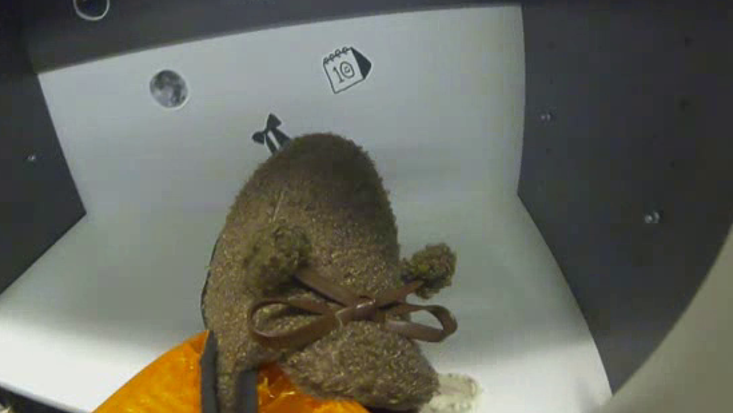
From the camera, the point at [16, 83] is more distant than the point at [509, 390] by 9.0 cm.
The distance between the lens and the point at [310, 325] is 11.5 cm.
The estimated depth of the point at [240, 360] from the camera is 11.1 cm.
